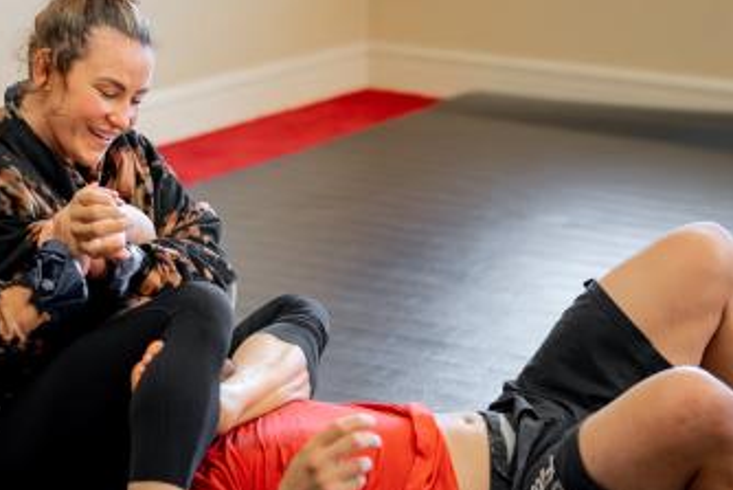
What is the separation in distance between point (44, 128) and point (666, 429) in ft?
2.55

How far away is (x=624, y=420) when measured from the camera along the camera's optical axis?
5.64 feet

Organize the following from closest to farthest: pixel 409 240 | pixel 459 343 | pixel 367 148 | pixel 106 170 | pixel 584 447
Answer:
pixel 584 447 < pixel 106 170 < pixel 459 343 < pixel 409 240 < pixel 367 148

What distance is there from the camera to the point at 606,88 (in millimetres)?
4786

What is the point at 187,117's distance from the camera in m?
4.45

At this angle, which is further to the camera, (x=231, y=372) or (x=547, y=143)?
(x=547, y=143)

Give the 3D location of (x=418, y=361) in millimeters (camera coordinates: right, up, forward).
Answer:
(81, -183, 2735)

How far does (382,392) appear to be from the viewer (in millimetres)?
2589

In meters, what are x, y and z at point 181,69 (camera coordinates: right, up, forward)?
(-0.48, 0.45, 4.42)

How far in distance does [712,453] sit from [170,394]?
1.79 ft

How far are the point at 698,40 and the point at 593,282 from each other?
272 cm

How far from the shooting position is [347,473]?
5.14 feet

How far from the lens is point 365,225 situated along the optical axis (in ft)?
11.7

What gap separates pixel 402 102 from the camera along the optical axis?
16.4 ft

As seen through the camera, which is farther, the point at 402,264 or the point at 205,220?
the point at 402,264

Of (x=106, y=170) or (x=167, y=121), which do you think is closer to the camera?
(x=106, y=170)

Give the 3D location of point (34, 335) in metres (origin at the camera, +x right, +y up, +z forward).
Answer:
(-0.36, -0.10, 1.87)

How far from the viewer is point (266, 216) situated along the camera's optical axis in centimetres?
361

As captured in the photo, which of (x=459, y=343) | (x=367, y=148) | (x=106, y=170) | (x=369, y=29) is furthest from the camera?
(x=369, y=29)

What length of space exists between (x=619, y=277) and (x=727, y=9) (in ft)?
8.91

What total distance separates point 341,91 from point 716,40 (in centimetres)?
108

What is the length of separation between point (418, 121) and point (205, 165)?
657mm

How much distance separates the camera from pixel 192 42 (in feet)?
14.6
